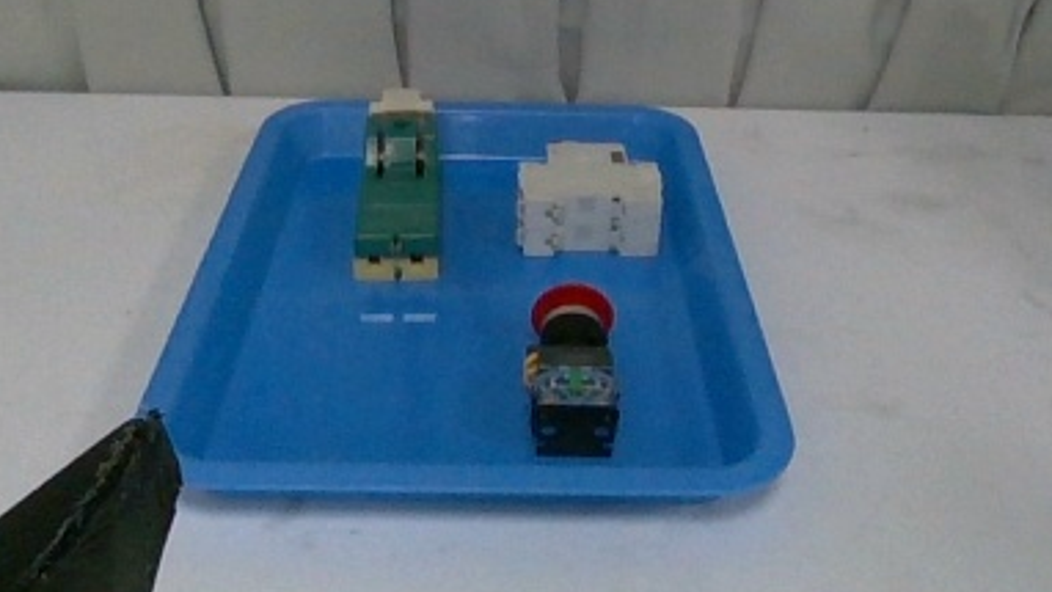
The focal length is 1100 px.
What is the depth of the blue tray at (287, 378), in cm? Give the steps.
Actual size ~ 25.9 cm
Opposite edges: (189, 298), (754, 306)
Apparent size = sqrt((754 - 189)**2 + (306 - 298)**2) = 565 px
Distance from the camera = focal length * actual size / apparent size = 1100 * 25.9 / 565 = 50.4 cm
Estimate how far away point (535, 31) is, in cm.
70.8
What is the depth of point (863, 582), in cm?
41.0
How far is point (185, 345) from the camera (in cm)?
47.3
